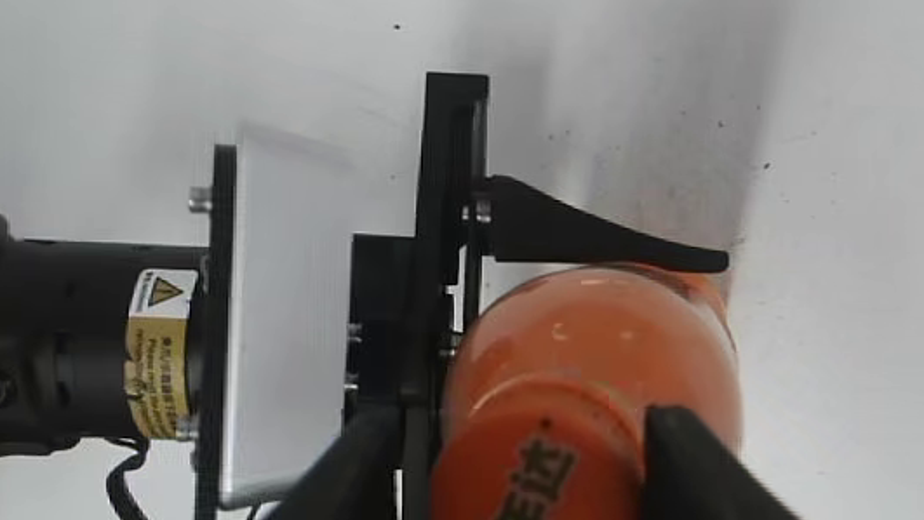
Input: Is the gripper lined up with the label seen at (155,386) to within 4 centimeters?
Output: Nope.
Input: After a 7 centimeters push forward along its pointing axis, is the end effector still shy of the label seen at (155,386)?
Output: Yep.
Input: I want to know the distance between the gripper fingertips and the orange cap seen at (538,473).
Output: 0.8 centimeters.
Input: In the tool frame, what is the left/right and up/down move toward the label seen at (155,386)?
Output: Left by 9.2 centimeters, down by 3.9 centimeters.
